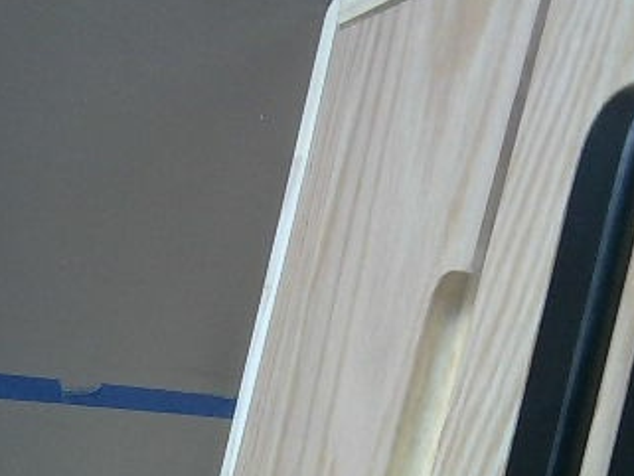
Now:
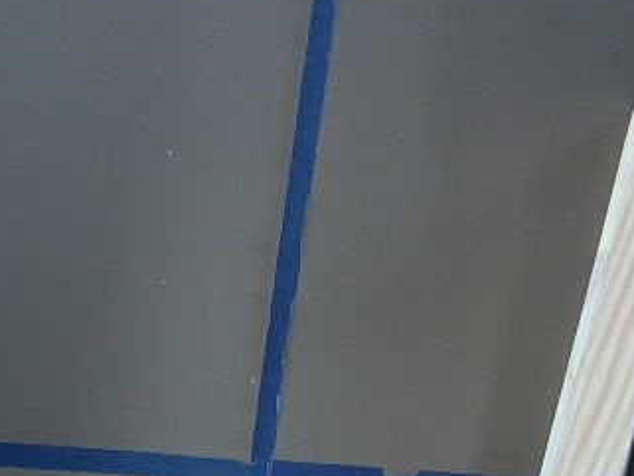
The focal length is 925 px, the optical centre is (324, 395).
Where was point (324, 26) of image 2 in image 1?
out of view
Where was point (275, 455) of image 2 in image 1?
out of view
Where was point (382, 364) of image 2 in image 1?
[54, 266]
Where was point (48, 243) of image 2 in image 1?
out of view
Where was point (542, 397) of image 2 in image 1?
[238, 311]
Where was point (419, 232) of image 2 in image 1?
[93, 122]
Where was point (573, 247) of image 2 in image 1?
[268, 152]
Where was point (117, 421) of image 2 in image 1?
out of view
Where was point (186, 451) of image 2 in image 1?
out of view
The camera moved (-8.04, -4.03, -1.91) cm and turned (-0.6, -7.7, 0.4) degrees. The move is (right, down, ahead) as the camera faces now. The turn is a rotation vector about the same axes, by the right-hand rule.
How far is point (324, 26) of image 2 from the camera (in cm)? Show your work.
Same point in image 1: out of view, so can't triangulate
Depth by eye ≈ 35.4 cm
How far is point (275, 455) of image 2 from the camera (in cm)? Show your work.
Same point in image 1: out of view, so can't triangulate
Depth by eye ≈ 38.5 cm
